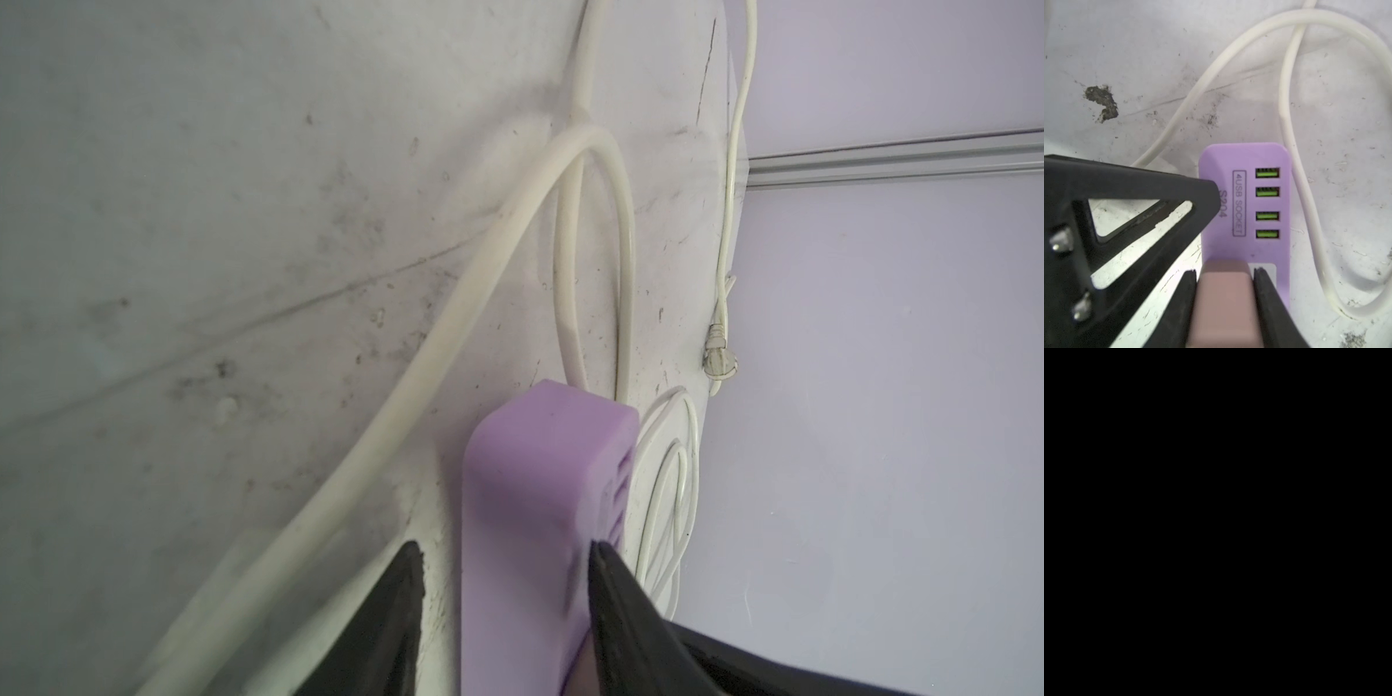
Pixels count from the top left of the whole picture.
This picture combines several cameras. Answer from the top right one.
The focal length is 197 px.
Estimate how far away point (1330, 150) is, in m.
0.138
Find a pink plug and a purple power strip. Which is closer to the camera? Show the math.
Pink plug: pixel (1223, 304), depth: about 7.0 cm
Purple power strip: pixel (1219, 238), depth: about 10.2 cm
Comparison: 7.0 < 10.2
Closer to the camera: pink plug
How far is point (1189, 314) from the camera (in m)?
0.072
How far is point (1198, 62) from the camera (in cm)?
14.6
